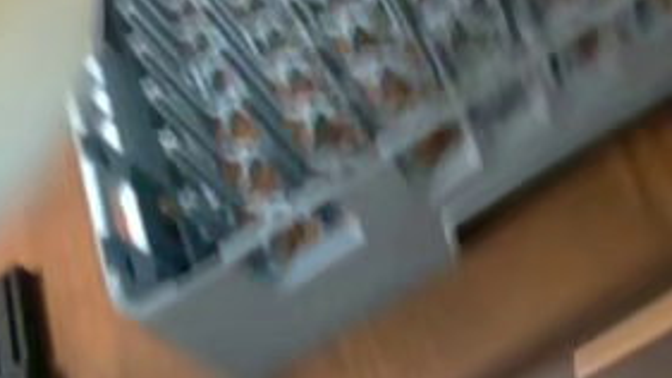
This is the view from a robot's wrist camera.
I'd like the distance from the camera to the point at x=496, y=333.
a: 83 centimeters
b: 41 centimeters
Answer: b
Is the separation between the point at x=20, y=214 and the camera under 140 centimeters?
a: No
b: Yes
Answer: b
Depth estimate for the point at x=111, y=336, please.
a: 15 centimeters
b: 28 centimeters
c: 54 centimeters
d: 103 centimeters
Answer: c
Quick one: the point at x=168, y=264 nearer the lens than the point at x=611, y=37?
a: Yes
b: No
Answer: b
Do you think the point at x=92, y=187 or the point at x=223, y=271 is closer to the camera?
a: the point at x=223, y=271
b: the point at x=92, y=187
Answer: a
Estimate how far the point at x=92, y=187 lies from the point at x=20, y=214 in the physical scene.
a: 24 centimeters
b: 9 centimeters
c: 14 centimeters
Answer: a
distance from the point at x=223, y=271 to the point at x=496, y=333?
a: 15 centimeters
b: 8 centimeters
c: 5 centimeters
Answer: a
